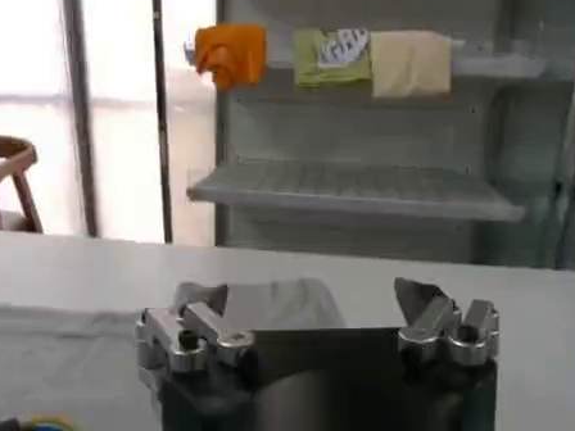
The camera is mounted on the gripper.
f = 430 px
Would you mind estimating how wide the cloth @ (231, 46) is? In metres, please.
0.18
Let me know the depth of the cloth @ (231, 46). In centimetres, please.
105
